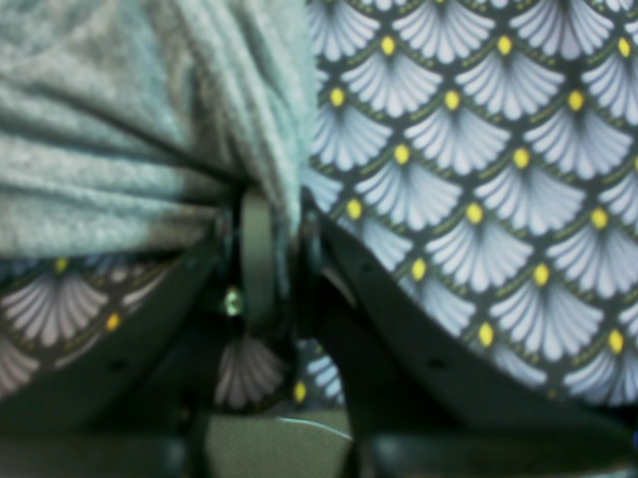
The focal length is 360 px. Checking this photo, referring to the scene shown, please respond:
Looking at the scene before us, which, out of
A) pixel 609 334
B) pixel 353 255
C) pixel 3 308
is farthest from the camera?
pixel 609 334

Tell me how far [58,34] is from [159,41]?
0.04m

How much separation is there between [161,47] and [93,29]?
0.02 metres

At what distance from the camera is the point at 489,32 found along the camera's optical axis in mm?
140

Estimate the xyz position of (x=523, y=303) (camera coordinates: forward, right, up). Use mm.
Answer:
(131, 69, -22)

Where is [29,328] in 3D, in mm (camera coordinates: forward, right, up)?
(109, -94, -29)

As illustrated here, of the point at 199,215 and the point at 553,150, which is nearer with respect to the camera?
the point at 199,215

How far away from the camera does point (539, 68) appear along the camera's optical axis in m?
0.14

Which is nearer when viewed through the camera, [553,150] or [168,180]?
[168,180]

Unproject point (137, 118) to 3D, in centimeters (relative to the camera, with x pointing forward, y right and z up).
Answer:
(11.0, -5.7, 3.8)

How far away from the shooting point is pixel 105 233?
0.11m

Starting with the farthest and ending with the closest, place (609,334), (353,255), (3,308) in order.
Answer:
1. (609,334)
2. (3,308)
3. (353,255)

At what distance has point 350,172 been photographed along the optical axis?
128 mm

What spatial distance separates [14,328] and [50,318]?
1.2 cm

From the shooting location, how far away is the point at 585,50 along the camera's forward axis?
0.470 ft

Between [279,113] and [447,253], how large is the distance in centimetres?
7.3

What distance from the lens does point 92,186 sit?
108mm

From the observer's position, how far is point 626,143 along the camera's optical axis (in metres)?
0.14

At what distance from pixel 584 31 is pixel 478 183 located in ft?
0.23

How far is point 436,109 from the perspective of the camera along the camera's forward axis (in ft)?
0.44

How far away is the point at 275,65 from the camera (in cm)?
11.0

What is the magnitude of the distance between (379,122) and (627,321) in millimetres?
109
